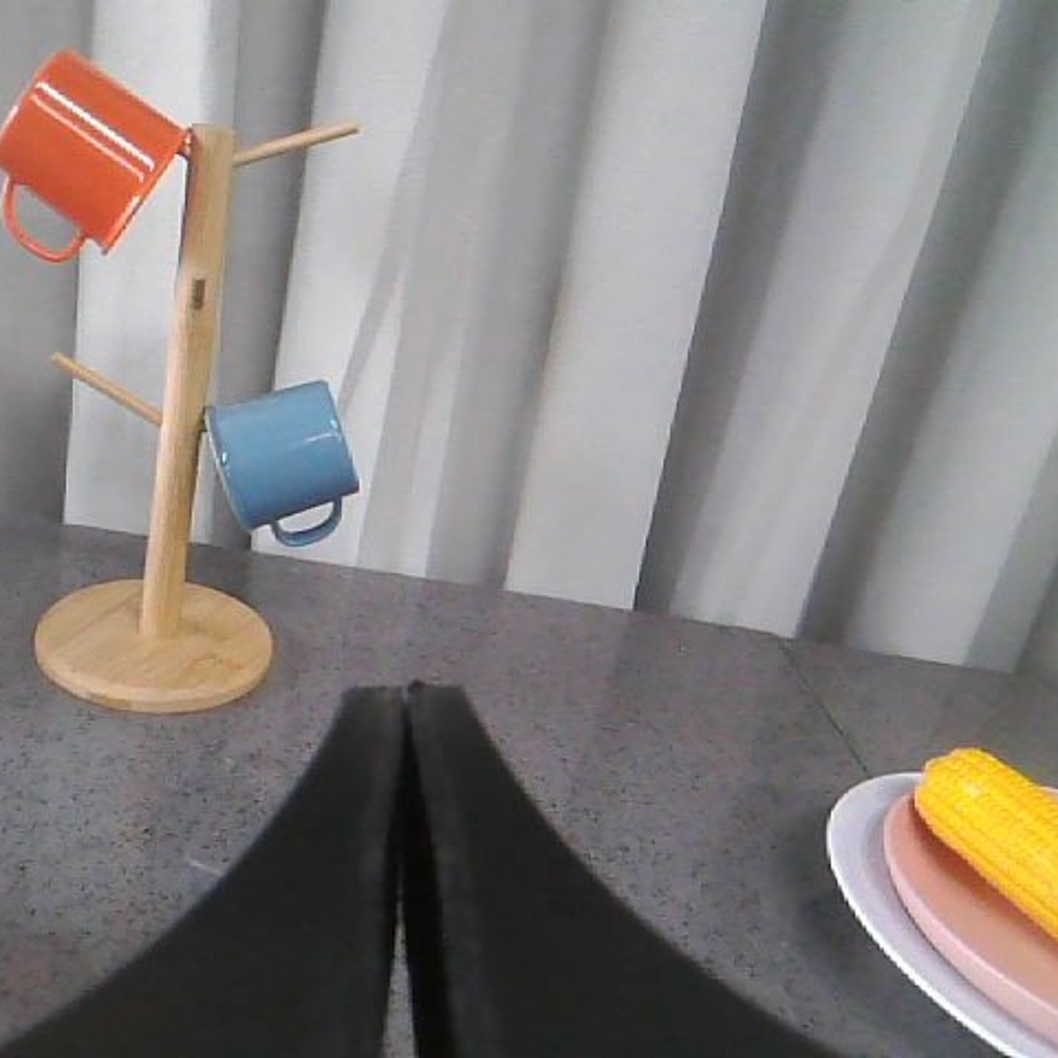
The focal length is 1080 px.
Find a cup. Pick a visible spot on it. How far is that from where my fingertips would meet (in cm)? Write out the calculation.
Where the fingertips would meet: at (421, 799), depth ≈ 11.7 cm
Cup: at (283, 457), depth ≈ 55.4 cm
Forward = object depth − fingertip depth = 55.4 − 11.7 = 43.7 cm
Right of the fingertips ≈ -6.9 cm
Down from the fingertips ≈ -5.7 cm
Total distance = √(forward² + right² + down²) = √(43.7² + (-6.9)² + (-5.7)²) = 44.6 cm
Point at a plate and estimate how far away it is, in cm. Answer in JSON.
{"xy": [856, 821], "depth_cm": 52.4}
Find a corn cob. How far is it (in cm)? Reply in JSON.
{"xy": [1021, 838], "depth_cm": 47.9}
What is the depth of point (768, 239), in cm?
69.1
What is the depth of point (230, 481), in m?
0.552
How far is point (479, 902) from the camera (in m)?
0.073
